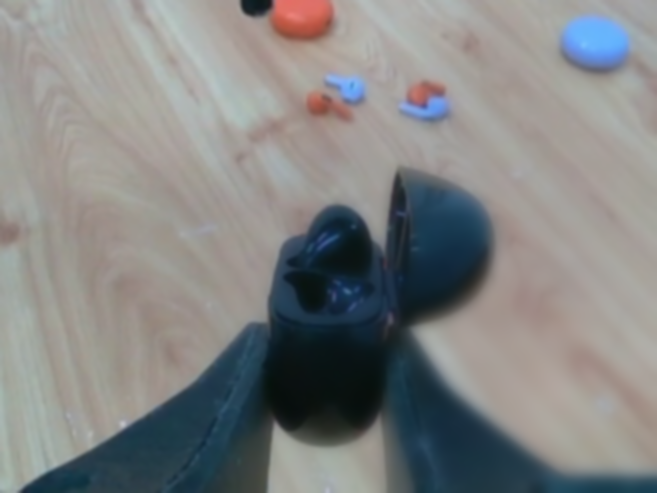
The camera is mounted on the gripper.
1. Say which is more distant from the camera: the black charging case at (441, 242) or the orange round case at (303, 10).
The orange round case
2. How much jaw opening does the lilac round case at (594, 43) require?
2.0 inches
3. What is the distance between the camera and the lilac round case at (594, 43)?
21.6 inches
